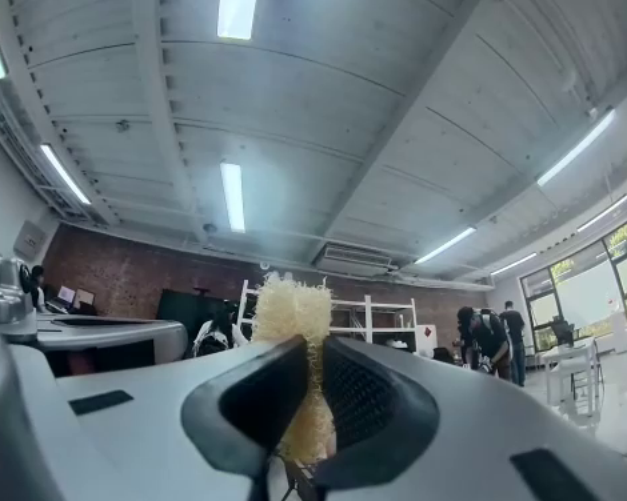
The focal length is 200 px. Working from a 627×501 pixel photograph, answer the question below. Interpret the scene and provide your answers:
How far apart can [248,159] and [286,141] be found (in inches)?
18.62

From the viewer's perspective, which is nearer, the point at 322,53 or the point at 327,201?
the point at 322,53

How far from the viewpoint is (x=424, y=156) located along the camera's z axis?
1777 mm

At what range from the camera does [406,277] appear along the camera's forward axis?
4148 mm

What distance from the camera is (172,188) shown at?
92.86 inches

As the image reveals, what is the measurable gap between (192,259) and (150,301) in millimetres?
1041

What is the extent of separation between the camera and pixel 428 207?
8.135 feet

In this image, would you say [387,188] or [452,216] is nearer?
[387,188]

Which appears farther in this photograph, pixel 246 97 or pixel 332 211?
pixel 332 211

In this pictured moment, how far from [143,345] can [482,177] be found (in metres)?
2.94

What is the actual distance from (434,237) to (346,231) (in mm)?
1598

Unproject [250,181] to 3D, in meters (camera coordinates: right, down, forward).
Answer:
(-0.761, -0.814, 2.261)

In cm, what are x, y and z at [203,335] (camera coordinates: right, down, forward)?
(-103.9, 81.2, 171.6)

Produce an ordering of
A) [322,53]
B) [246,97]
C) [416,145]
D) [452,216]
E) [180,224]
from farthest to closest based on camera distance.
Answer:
[180,224]
[452,216]
[416,145]
[246,97]
[322,53]

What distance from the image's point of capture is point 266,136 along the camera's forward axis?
170.1 centimetres

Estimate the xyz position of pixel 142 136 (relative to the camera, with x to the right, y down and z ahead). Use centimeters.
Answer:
(-186.9, -119.9, 159.3)

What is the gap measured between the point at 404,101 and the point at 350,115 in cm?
46.4

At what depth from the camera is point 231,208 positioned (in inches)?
83.04

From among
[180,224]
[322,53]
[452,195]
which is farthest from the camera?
[180,224]

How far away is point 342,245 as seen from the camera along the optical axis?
10.949 feet

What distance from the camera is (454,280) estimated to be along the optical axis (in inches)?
186.05

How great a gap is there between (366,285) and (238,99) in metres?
3.82

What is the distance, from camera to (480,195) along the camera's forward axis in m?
2.14
